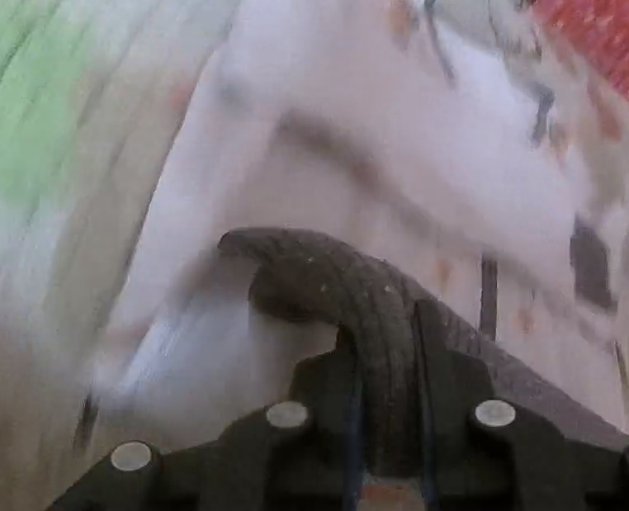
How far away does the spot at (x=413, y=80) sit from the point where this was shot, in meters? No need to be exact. About 0.36 meters
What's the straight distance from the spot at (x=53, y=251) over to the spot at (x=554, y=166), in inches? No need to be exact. About 17 inches
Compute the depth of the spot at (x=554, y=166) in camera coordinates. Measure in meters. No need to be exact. About 0.44 meters
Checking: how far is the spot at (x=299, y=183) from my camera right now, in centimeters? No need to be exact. About 27 centimeters
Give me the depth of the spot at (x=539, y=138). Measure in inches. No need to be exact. About 17 inches
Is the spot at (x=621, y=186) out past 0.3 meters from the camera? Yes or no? Yes
